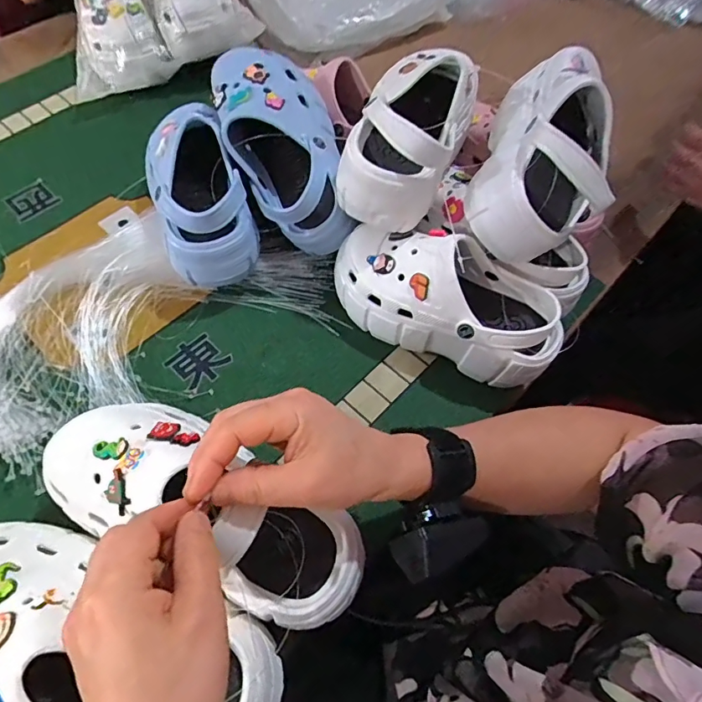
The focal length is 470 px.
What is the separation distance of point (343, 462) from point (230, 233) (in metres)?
0.31

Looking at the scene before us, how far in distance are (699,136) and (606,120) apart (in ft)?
0.57

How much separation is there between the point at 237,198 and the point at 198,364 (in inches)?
7.14

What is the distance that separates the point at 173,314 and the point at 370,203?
0.25 metres

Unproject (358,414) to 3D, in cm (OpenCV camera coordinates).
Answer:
(0.7, 6.5, 47.9)

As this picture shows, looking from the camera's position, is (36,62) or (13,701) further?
(36,62)

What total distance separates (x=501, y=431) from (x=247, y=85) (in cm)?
45.9

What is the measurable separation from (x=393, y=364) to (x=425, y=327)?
0.205ft

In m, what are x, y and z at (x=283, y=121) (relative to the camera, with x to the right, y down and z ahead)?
(-0.071, -0.243, 0.496)

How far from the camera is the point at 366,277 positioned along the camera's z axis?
479mm

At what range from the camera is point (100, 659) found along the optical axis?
0.20 m

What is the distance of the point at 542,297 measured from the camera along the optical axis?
1.511 feet

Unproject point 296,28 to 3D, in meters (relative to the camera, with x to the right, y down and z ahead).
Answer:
(-0.086, -0.507, 0.735)

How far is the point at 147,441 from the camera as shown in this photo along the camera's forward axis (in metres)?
0.35

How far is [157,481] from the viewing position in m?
0.33

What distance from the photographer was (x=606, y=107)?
0.41 meters

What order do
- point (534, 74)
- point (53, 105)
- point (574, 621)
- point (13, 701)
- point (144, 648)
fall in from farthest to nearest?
point (53, 105), point (534, 74), point (574, 621), point (13, 701), point (144, 648)

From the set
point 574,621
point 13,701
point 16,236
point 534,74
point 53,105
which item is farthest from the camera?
point 53,105

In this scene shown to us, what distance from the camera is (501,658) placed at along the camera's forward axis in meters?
0.32

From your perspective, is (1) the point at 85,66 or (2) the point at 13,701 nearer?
(2) the point at 13,701

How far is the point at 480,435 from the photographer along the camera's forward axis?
333 millimetres

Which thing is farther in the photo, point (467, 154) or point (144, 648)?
point (467, 154)

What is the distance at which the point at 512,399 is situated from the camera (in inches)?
20.57
